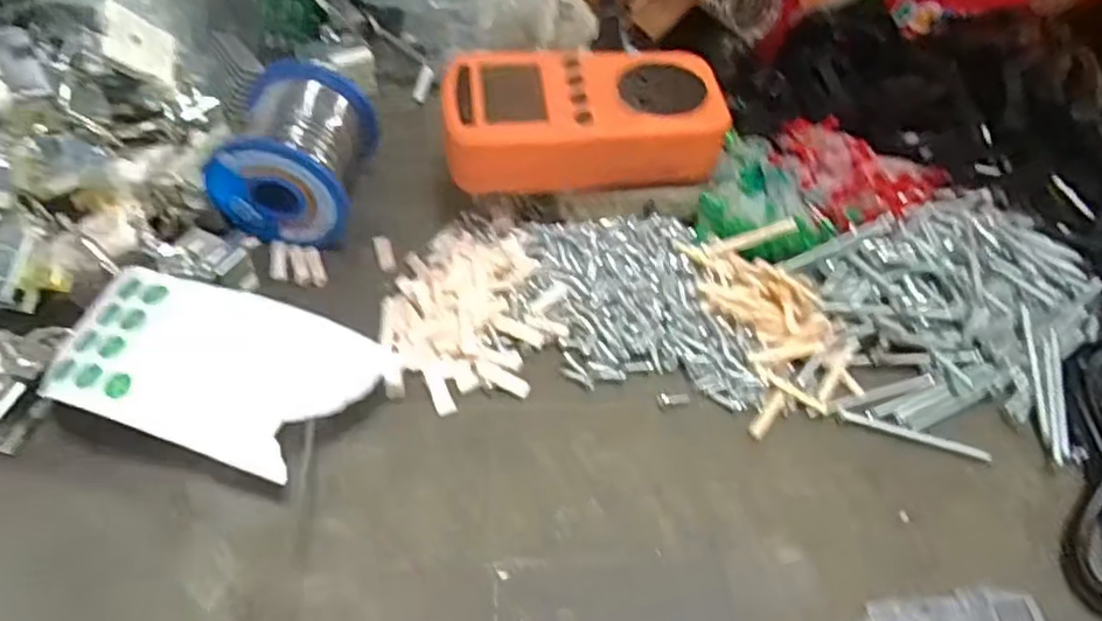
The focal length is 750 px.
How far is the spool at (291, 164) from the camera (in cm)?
36.0
